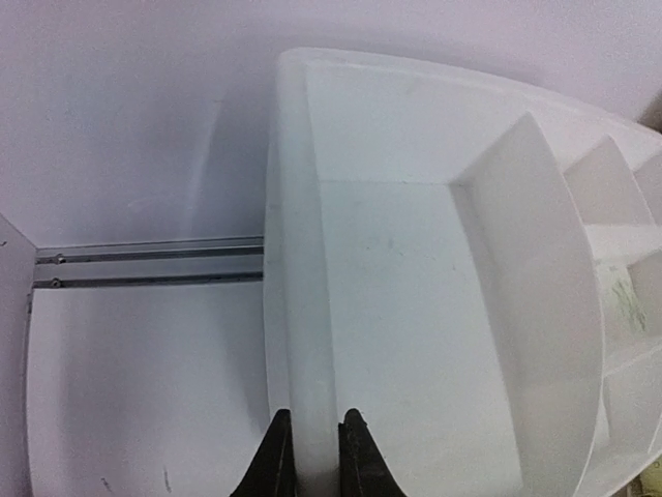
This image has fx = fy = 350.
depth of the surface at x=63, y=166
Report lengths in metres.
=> 0.220 m.
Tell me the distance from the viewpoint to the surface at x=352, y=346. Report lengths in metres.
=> 0.164 m.
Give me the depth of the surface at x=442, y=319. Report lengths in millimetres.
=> 175 mm.
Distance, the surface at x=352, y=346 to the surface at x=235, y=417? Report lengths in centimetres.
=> 18.4 cm.
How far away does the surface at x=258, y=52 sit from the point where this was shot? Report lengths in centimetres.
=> 17.6 cm.
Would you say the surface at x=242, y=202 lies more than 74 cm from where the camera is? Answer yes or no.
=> No.
